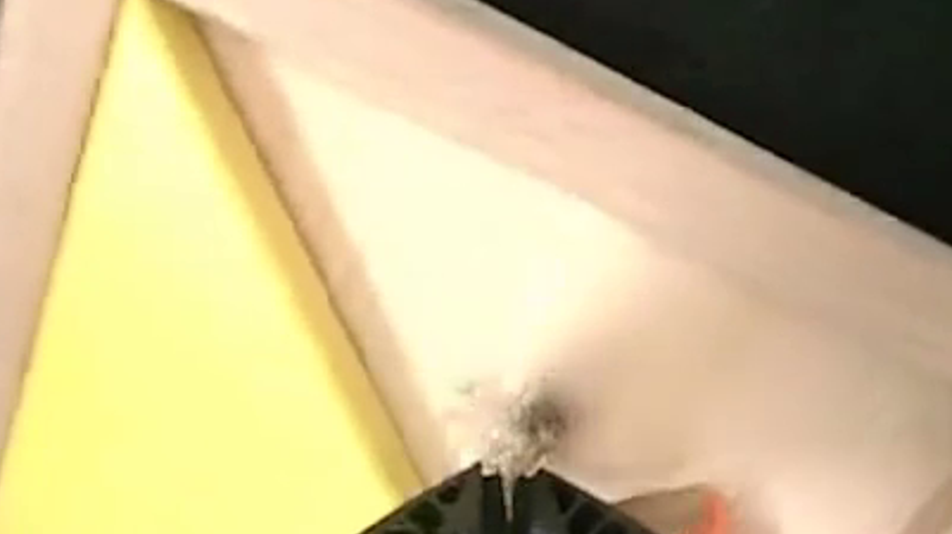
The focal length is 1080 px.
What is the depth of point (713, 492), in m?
0.13
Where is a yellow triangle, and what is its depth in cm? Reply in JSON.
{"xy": [205, 442], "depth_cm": 12.9}
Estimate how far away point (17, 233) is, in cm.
11.5
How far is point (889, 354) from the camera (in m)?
0.12
